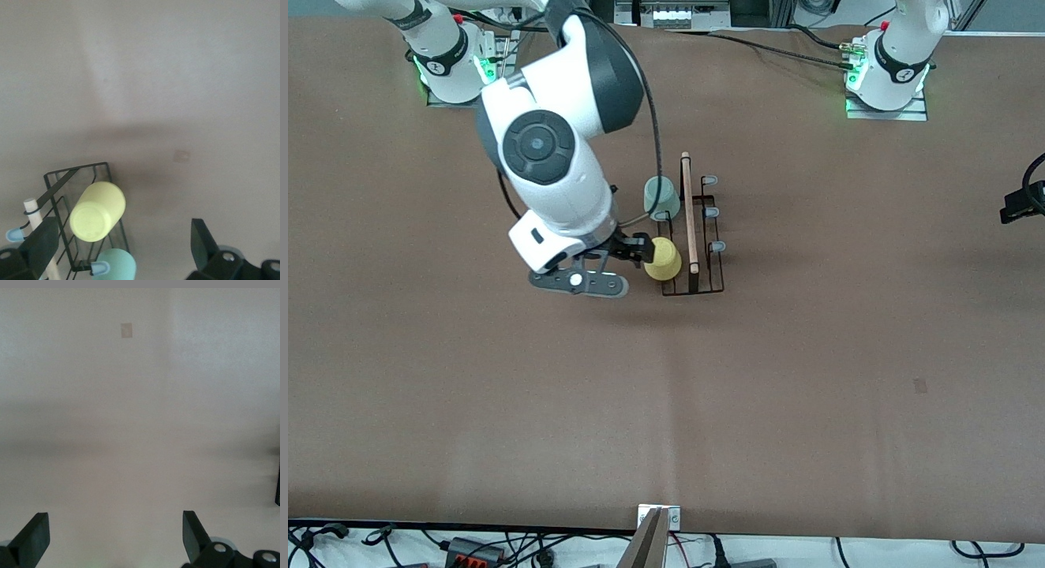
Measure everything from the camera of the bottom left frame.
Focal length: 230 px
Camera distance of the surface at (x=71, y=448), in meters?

Roughly 0.540m from the viewpoint.

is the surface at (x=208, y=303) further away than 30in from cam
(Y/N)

N

